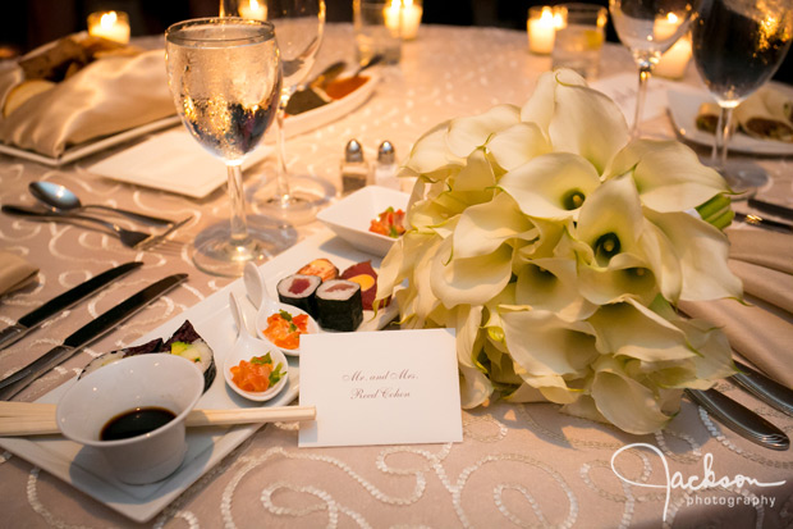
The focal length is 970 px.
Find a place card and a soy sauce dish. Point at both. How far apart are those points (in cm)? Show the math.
Place card: pixel (380, 388), depth ≈ 55.8 cm
Soy sauce dish: pixel (133, 414), depth ≈ 52.2 cm
Difference in the image plane ≈ 13.3 cm
Depth difference = 55.8 - 52.2 = 3.6 cm
Total distance = √(difference in the image plane² + depth difference²) = √(13.3² + 3.6²) = 13.8 cm
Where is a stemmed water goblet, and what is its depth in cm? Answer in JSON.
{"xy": [227, 121], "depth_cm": 65.5}
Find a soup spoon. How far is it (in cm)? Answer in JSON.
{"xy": [74, 205], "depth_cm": 80.0}
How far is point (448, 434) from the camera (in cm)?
54.0
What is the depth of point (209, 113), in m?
0.648
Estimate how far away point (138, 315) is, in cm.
65.6
